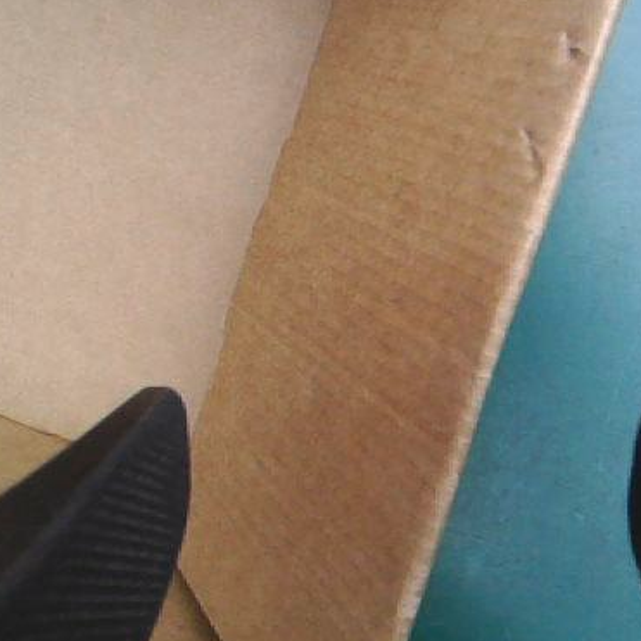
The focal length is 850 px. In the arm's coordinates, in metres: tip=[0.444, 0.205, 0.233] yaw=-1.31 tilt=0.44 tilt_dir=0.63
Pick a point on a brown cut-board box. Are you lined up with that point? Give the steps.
Brown cut-board box: pixel (213, 125)
Spot straight below the gripper: (435, 414)
Gap right in the picture ≈ -0.085 m
Gap up in the picture ≈ 0.070 m
Picture right, in the arm's axes = (cos(yaw), sin(yaw)) = (cos(-1.31), sin(-1.31)) = (0.258, -0.966)
Picture up, in the arm's axes = (-sin(yaw), cos(yaw)) = (0.966, 0.258)
Move = gap right × picture right + gap up × picture up = -0.085 × (0.258, -0.966) + 0.070 × (0.966, 0.258) = (0.046, 0.100) m
Target = tip + move = (0.444, 0.205) + (0.046, 0.100) = (0.490, 0.305) m
Distance to move = √(0.046² + 0.100²) = 0.110 m
Lined up (within 0.02 m)? 0.110 ≥ 0.02, so no
